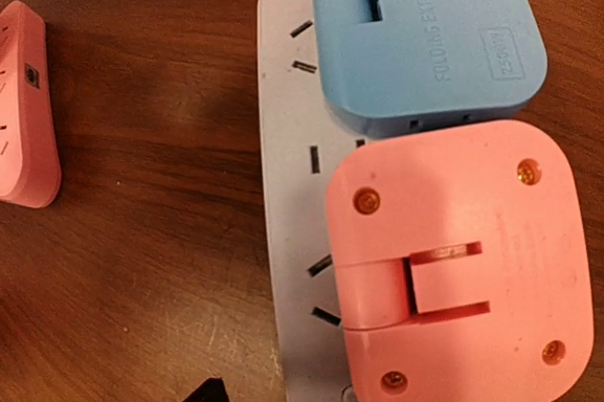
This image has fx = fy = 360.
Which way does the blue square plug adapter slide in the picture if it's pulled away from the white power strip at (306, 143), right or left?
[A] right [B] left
A
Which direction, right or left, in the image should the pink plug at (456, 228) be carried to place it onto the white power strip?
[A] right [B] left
B
